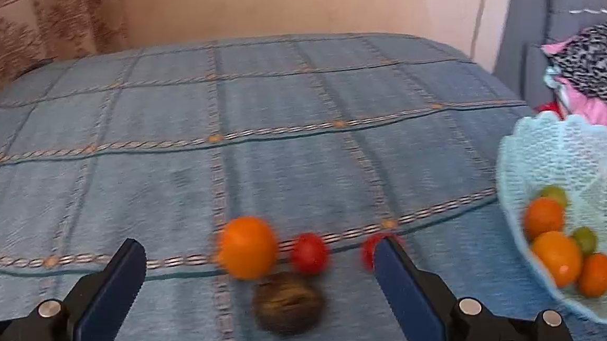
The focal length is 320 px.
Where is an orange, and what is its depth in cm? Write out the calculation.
Location: (246, 241)
Endpoints: (218, 248), (277, 248)
Span in pixels = 277 − 218 = 59 px
Actual span ≈ 3.3 cm
Distance = focal length × actual span / span in pixels = 320 × 3.3 / 59 = 17.9 cm
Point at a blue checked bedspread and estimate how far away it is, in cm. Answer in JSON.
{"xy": [337, 136], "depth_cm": 29.2}
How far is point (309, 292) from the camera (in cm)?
15.8
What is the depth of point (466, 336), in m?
0.055
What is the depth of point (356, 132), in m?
0.296
